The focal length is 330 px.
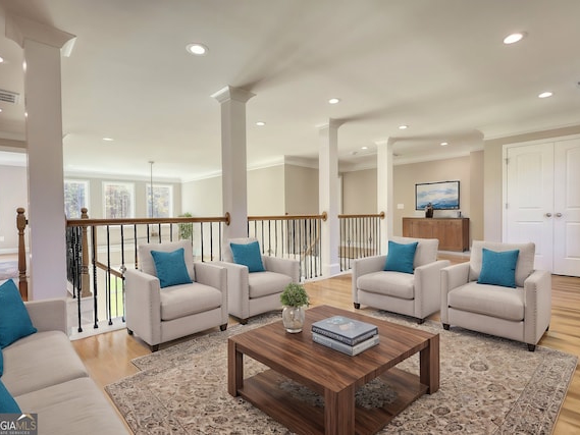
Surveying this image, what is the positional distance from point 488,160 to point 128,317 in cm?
618

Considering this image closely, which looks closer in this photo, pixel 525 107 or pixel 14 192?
pixel 525 107

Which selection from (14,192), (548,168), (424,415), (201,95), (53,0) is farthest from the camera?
(14,192)

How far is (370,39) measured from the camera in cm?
275

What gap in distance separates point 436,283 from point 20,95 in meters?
5.31

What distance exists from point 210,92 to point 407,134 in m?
3.87

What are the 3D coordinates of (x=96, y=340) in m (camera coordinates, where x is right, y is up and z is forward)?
(-1.71, -1.09, 2.95)

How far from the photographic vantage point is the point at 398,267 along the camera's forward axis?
12.1 ft

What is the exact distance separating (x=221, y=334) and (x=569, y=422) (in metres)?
2.50

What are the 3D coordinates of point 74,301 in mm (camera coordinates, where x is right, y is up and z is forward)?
(-2821, -1098, 4380)

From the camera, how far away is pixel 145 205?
1186 centimetres

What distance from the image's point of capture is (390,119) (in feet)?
16.7

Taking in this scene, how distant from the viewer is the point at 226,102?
3.94 m

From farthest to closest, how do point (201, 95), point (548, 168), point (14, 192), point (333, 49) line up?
point (14, 192) → point (548, 168) → point (201, 95) → point (333, 49)

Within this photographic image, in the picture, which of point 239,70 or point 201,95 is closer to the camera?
point 239,70

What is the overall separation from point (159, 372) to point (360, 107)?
12.9 ft

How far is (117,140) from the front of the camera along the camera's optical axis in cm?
647

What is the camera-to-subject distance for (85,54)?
3.01 metres

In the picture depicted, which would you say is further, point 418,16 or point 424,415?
point 418,16

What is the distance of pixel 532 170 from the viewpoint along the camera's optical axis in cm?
541

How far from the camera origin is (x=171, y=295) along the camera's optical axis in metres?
2.83

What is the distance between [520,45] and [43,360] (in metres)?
4.11

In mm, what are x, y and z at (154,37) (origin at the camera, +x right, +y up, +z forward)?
(-1114, 1487, 2729)
